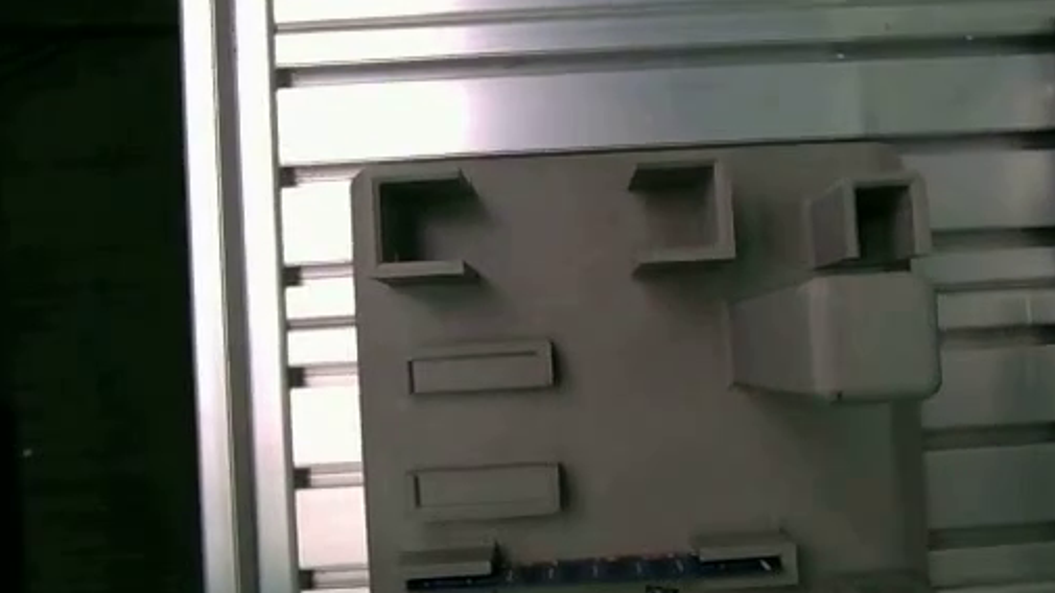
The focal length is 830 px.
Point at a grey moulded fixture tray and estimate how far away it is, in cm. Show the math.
Location: (627, 393)
Edge pixels: (364, 436), (917, 410)
Span in the image = sqrt((917 - 364)^2 + (436 - 410)^2) = 554 px
Physical span: about 21.6 cm
Depth = focal length * physical span / span in the image = 830 * 21.6 / 554 = 32.4 cm
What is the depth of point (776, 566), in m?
0.30
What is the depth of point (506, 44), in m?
0.33
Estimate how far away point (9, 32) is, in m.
1.10
